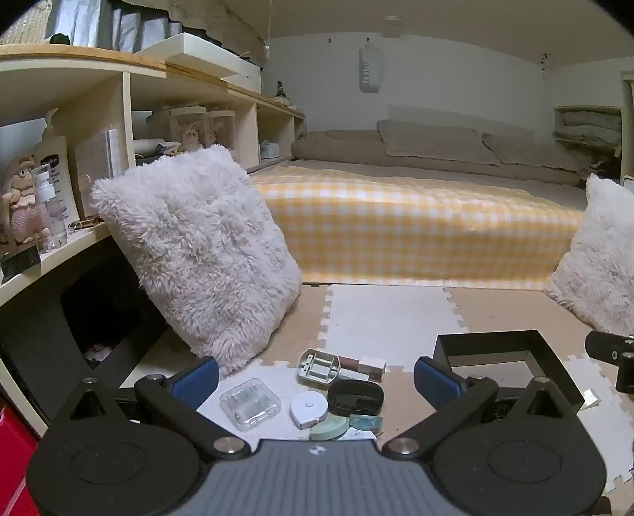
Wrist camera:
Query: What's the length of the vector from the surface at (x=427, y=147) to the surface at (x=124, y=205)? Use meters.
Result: 1.697 m
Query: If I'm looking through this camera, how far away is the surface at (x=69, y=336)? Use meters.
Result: 0.319 m
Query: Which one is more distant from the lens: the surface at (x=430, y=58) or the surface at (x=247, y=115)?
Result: the surface at (x=430, y=58)
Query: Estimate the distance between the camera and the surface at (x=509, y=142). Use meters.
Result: 1.529 m
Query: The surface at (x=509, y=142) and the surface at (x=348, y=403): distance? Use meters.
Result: 2.090 m
